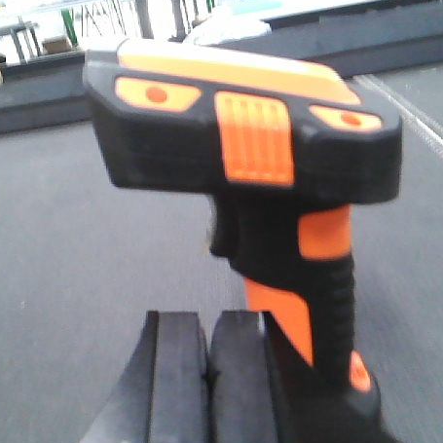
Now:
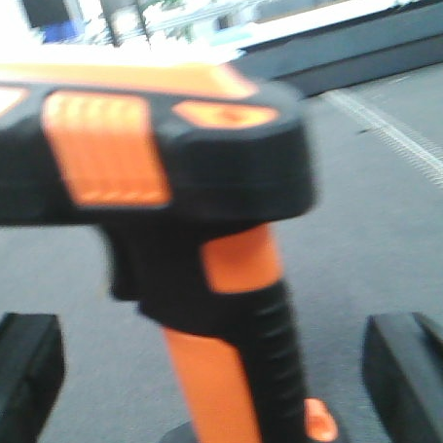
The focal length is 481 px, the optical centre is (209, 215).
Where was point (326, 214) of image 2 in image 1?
hidden
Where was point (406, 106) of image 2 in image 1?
[435, 99]
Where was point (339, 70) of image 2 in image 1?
[373, 55]
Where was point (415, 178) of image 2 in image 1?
[440, 171]
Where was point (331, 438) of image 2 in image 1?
[367, 385]
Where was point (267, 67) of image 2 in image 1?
[303, 46]
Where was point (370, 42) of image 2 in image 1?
[406, 31]
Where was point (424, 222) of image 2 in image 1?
out of view
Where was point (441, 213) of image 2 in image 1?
out of view
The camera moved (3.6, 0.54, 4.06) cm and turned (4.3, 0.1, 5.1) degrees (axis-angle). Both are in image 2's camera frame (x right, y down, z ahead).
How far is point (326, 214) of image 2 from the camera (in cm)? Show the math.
Same point in image 1: hidden, so can't triangulate
Depth ~ 40.0 cm
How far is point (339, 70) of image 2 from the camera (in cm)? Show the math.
Same point in image 1: (373, 55)
Lens distortion: small
Corrected for the turn = (373, 55) rotated by (-4.3, -0.1, -5.1) degrees = (355, 81)
Shift in x = 355 - 339 = 16 px
Pixels from centre = 355 - 209 = 146 px
Depth = (focal length * move right - pixels from centre * move ahead) / shift = (481 * 3.6 - 146 * 4.06) / 16 = (1731.6 - 592.76) / 16 = 1138.84 / 16 = 71.2 cm
